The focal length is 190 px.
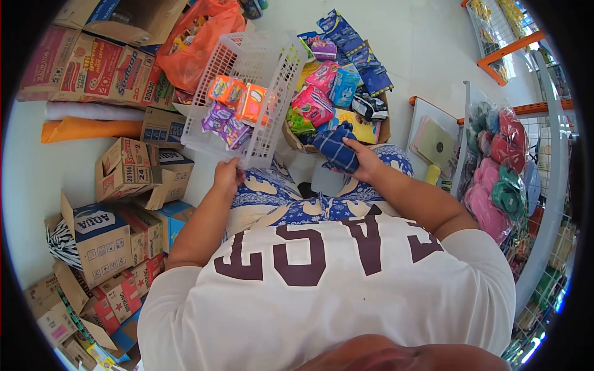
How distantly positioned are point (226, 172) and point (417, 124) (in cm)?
92.8

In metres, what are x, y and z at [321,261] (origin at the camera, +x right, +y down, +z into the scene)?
(0.026, 0.075, 0.175)

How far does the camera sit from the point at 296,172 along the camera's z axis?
104.5cm

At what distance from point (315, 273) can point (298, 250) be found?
1.18 inches

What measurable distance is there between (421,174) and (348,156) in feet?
2.231

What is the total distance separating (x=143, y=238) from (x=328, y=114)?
42.91 inches

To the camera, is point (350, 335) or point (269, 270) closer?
point (350, 335)

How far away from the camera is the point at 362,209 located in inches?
13.50

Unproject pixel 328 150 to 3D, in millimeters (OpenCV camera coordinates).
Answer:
(83, -81, 452)

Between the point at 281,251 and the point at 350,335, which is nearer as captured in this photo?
the point at 350,335

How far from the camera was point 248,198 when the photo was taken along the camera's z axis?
49.8 cm

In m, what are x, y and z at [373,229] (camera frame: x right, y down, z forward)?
(0.091, 0.051, 0.201)

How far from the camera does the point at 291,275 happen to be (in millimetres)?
167

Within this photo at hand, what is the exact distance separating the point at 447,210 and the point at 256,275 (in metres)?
0.343

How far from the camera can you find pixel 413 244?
0.165m

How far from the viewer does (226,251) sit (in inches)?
8.09

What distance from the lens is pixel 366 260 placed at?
16.5 cm

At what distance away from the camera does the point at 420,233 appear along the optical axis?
0.179 meters

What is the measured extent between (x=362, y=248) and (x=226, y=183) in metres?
0.351

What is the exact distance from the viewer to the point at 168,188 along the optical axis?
89.6 centimetres
